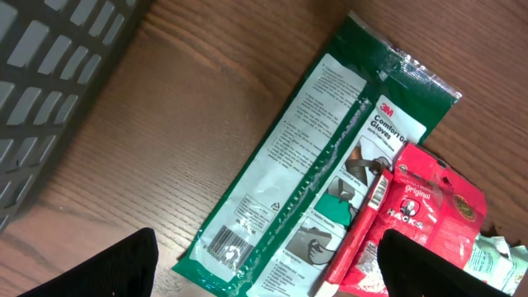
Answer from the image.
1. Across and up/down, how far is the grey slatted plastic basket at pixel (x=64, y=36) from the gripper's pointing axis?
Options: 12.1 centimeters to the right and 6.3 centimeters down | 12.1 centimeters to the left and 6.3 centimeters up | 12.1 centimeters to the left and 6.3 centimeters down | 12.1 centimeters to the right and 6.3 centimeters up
12.1 centimeters to the left and 6.3 centimeters up
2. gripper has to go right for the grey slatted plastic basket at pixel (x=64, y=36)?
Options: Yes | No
No
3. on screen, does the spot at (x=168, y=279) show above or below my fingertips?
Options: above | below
below
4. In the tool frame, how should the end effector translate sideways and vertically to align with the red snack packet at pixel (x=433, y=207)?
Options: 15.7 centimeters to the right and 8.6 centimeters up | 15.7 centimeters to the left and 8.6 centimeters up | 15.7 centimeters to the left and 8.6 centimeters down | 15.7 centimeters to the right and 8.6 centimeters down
15.7 centimeters to the right and 8.6 centimeters down
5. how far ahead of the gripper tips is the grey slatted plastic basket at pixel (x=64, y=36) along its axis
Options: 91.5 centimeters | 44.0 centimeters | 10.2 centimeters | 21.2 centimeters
10.2 centimeters
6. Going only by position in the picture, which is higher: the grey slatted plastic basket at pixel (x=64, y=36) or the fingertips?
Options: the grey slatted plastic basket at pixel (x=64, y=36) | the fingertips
the grey slatted plastic basket at pixel (x=64, y=36)
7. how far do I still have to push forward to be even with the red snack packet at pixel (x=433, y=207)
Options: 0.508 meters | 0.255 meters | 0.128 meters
0.128 meters
